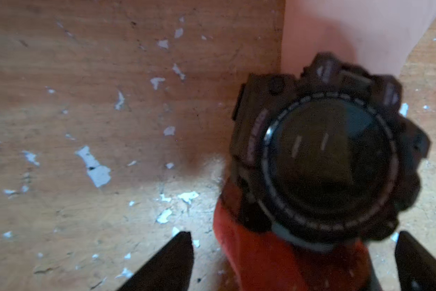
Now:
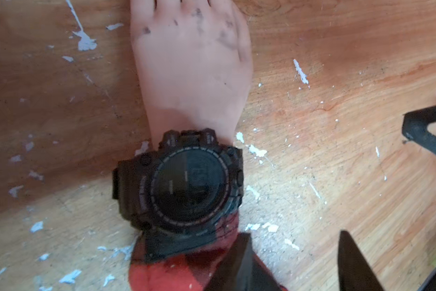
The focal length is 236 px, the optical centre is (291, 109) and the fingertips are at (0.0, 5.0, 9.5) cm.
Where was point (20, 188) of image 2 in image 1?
[161, 80]
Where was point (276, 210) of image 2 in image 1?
[408, 219]
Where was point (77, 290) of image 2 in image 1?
[191, 212]
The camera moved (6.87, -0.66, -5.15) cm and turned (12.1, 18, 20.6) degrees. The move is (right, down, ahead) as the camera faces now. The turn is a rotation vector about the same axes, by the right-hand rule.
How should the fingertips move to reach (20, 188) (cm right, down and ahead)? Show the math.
In image 1: (161, 80)
Lens distortion: small
With the camera's turn undone = (161, 80) rotated by (-12.1, -18, -20.6) degrees = (44, 207)
Parallax in x = 44 - 20 = 24 px
Pixels from centre = 44 - 291 = -247 px
Depth = (focal length × move right - pixels from centre × move ahead) / parallax = (236 × 6.87 - (-247) × (-5.15)) / 24 = (1621.32 - 1272.05) / 24 = 349.27 / 24 = 14.6 cm
Right of the camera ≈ -16.9 cm
Down from the camera ≈ 4.6 cm
Offset = (right, down, depth) - fingertips = (-16.9, 4.6, 14.6) - (0.0, 5.0, 9.5) = (-16.9, -0.4, 5.1) cm
Between the fingers? no
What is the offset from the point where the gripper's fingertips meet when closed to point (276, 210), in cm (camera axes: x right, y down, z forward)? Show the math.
In image 1: (408, 219)
Lens distortion: small
With the camera's turn undone = (408, 219) rotated by (-12.1, -18, -20.6) degrees = (372, 230)
Parallax in x = 372 - 276 = 96 px
Pixels from centre = 372 - 291 = 81 px
Depth = (focal length × move right - pixels from centre × move ahead) / parallax = (236 × 6.87 - 81 × (-5.15)) / 96 = (1621.32 - (-417.15)) / 96 = 2038.47 / 96 = 21.2 cm
Right of the camera ≈ -1.3 cm
Down from the camera ≈ 8.6 cm
Offset = (right, down, depth) - fingertips = (-1.3, 8.6, 21.2) - (0.0, 5.0, 9.5) = (-1.3, 3.6, 11.7) cm
Between the fingers? no
